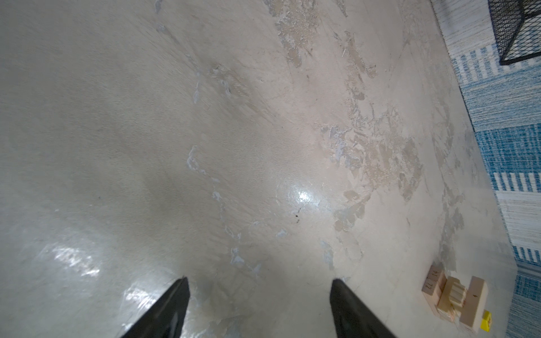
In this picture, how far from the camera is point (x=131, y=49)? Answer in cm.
approx. 13.2 centimetres
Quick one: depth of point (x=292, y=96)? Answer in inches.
approx. 7.7 inches
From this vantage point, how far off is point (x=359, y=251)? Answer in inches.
approx. 9.6 inches
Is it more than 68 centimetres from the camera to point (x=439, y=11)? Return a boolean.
false
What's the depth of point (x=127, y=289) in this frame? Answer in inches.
approx. 5.1 inches
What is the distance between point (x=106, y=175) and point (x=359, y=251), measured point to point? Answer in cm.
approx. 27.7 centimetres
